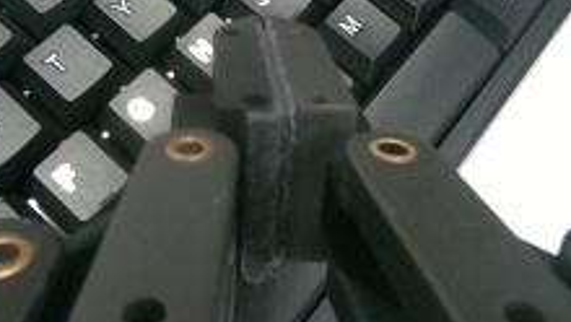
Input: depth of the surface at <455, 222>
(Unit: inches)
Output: ~2.5 inches
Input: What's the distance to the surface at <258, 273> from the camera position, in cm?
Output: ~9.6 centimeters
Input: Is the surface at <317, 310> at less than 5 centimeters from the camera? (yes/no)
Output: no
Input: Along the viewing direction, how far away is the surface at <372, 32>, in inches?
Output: ~4.9 inches
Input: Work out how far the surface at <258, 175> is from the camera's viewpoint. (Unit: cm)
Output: ~8.0 centimeters
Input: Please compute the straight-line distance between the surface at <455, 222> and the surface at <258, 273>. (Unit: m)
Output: ~0.041 meters
